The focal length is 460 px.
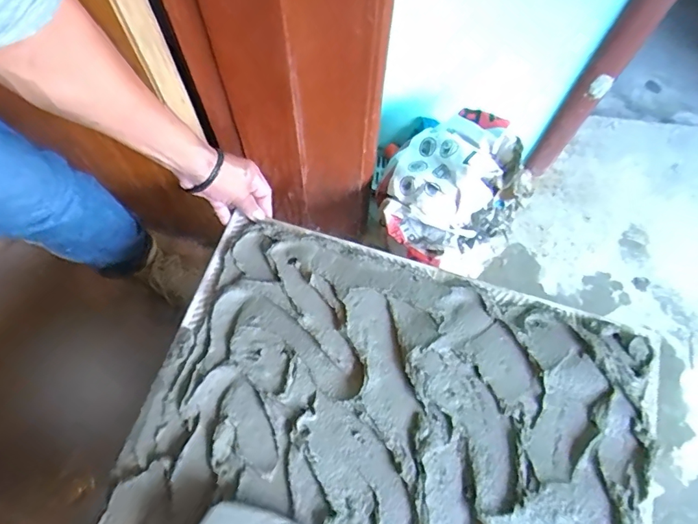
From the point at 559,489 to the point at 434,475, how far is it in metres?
0.137

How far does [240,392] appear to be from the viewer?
0.560 meters

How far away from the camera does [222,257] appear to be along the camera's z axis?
626 mm

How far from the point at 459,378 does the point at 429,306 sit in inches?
3.81

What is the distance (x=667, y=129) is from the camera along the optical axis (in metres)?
1.020

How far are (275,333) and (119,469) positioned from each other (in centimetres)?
22.8

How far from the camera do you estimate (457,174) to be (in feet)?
2.349

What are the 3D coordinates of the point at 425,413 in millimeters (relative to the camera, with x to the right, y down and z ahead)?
(90, 179, 550)

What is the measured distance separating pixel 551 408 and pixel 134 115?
0.567 m

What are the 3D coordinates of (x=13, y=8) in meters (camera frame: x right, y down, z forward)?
(-0.245, -0.185, 0.339)

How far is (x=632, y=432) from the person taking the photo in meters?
0.543

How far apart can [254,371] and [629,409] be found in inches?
17.67

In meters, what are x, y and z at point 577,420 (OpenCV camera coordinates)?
(0.270, 0.188, 0.551)

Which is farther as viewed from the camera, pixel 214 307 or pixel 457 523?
pixel 214 307

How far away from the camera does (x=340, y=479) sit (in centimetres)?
52.1

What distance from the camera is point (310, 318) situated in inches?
23.47

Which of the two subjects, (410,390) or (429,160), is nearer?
(410,390)

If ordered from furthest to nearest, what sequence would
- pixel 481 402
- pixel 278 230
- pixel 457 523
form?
pixel 278 230 > pixel 481 402 > pixel 457 523

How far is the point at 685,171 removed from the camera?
0.995 m

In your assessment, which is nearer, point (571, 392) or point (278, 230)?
point (571, 392)

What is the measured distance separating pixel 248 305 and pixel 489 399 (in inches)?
12.68

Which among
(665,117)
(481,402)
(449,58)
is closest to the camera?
(481,402)

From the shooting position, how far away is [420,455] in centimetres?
52.2
